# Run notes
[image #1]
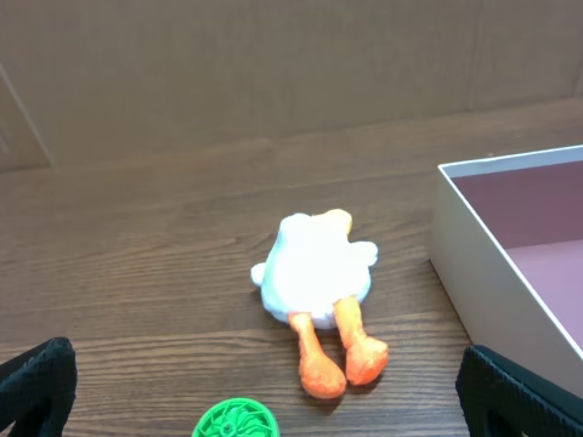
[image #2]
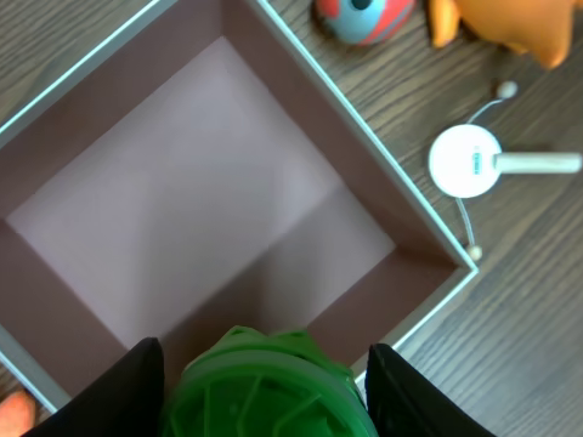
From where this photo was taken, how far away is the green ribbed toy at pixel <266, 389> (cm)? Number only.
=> 8
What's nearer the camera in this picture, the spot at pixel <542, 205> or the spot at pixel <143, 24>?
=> spot at pixel <143, 24>
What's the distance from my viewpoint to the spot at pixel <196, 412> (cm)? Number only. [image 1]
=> 26
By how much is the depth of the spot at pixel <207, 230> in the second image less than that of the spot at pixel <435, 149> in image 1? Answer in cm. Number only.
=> 25
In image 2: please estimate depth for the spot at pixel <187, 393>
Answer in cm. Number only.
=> 8
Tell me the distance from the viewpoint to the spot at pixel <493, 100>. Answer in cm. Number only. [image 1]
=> 58
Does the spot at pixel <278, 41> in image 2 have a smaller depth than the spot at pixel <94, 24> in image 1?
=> yes
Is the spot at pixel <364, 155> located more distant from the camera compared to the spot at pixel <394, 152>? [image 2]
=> no
